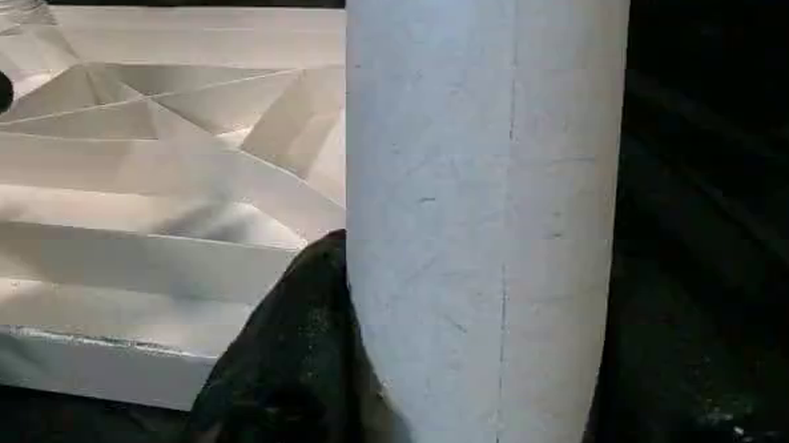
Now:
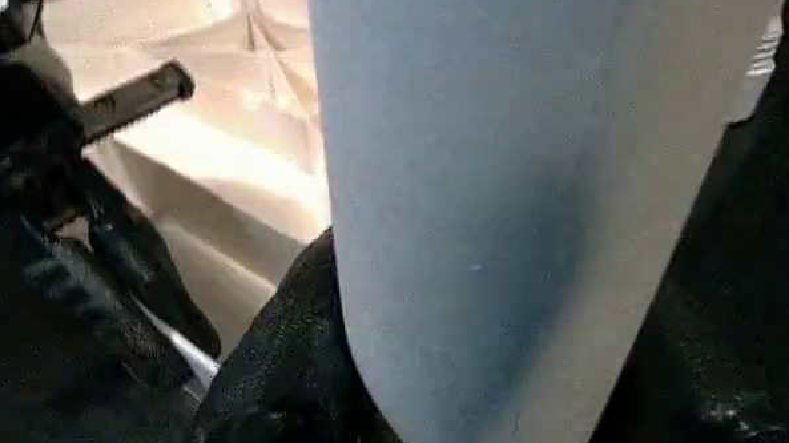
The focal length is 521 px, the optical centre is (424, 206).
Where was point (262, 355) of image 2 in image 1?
on the gripper
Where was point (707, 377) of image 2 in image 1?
on the gripper
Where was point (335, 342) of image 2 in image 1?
on the gripper
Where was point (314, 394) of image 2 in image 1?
on the gripper
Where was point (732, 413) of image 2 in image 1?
on the gripper
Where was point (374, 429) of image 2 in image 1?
on the gripper
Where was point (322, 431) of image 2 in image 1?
on the gripper
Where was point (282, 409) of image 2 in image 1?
on the gripper
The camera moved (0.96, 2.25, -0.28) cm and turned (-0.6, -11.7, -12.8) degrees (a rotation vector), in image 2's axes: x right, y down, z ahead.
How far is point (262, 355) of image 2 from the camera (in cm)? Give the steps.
In image 1: it moves with the camera, so can't triangulate
Depth ~ 6.6 cm
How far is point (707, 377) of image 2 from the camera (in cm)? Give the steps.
In image 1: it moves with the camera, so can't triangulate
Depth ~ 6.6 cm
